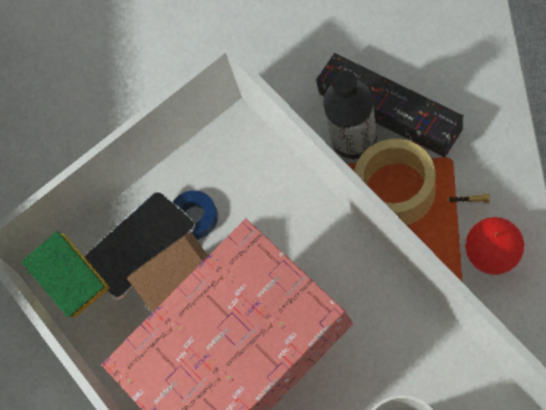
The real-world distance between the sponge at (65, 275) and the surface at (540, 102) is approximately 136.4 cm.
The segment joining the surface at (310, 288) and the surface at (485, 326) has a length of 20.0 cm.
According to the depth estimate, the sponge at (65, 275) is 123.4 cm from the camera.
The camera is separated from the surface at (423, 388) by 123.7 cm.
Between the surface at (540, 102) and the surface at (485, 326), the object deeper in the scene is the surface at (540, 102).
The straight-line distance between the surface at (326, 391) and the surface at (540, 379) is 26.3 cm.
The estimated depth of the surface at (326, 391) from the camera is 125.3 cm.
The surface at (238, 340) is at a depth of 114.9 cm.
